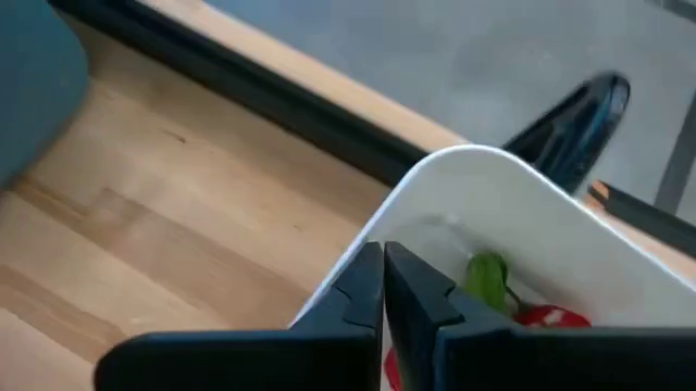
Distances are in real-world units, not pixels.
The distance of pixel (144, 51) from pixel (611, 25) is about 151.2 centimeters.
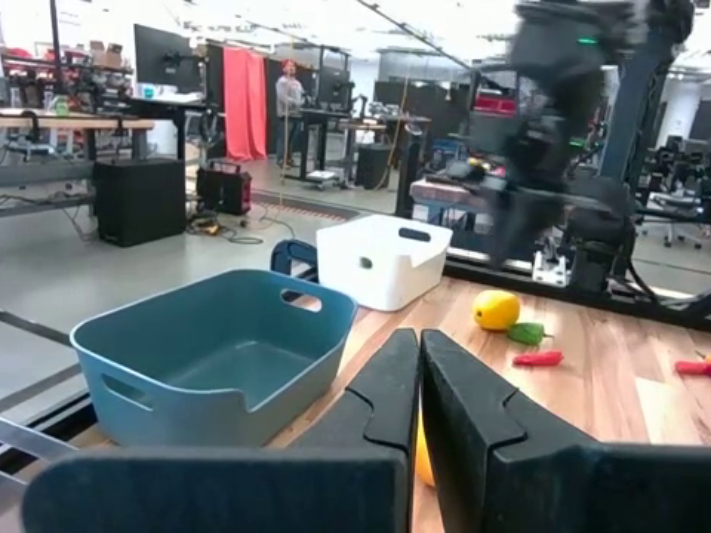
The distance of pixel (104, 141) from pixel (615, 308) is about 395.0 centimeters.
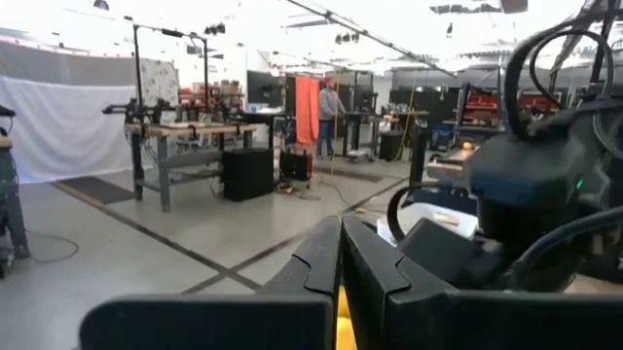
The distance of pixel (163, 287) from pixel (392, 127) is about 466.8 centimeters.
